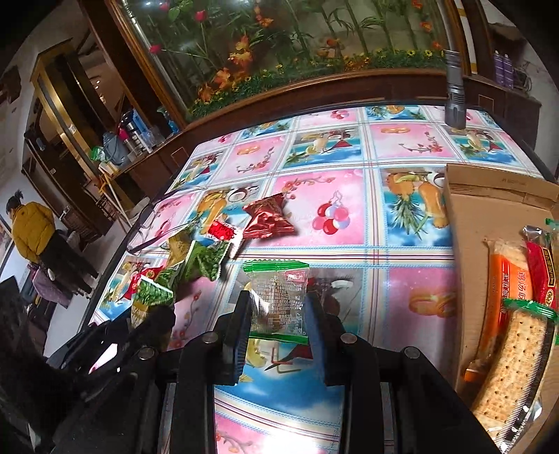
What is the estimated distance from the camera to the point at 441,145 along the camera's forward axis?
231mm

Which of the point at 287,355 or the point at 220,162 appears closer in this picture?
the point at 287,355

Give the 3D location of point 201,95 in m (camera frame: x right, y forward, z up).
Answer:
(-0.472, 1.062, 0.921)

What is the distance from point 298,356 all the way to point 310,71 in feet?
4.080

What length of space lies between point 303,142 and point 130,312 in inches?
14.49

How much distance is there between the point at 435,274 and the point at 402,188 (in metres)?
0.114

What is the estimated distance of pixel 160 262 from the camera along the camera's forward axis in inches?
11.45

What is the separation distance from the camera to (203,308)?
0.209 m

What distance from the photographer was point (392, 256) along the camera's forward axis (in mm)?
168

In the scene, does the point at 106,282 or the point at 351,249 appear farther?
the point at 106,282

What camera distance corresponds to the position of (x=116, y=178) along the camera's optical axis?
1.452 metres

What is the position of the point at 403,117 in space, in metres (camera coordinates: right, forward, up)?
(0.249, 0.313, 0.242)

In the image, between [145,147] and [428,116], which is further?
[145,147]

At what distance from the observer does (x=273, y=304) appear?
11.8cm

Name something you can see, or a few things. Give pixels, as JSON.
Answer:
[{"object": "cardboard box", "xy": [489, 217]}]

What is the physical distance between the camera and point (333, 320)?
3.63 inches

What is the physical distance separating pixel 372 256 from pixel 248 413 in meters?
0.168

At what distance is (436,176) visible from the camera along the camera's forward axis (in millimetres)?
202
